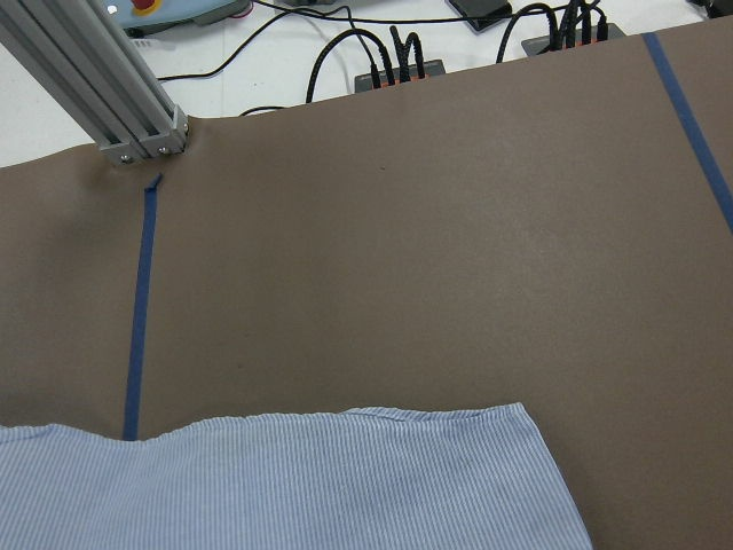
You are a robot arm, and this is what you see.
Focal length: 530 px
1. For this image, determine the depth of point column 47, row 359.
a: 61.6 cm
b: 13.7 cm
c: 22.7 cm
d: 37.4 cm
d
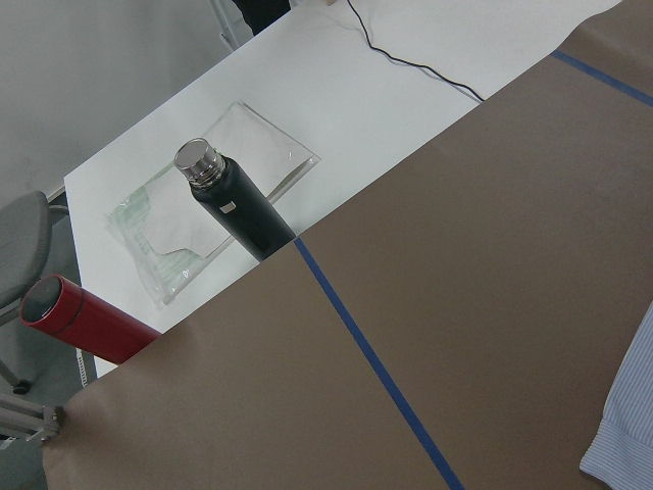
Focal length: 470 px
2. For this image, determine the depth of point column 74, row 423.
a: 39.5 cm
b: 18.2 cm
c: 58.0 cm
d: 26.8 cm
c
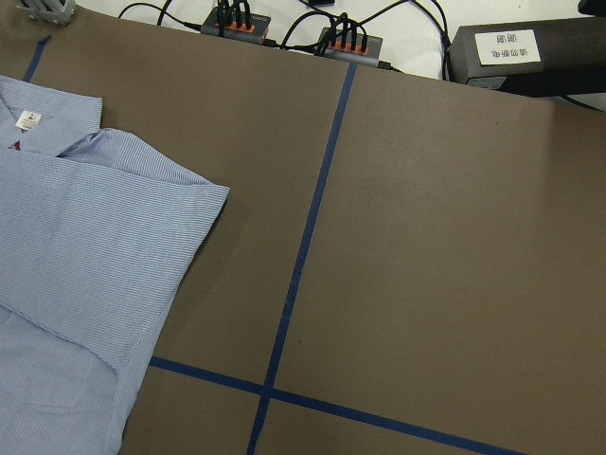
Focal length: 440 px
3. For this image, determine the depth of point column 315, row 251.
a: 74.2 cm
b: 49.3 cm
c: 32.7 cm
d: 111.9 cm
b
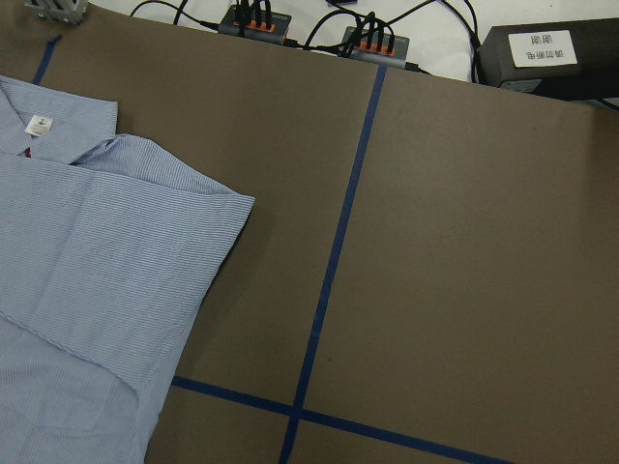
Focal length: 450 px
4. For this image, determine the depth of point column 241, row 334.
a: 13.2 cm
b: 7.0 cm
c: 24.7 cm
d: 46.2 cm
d
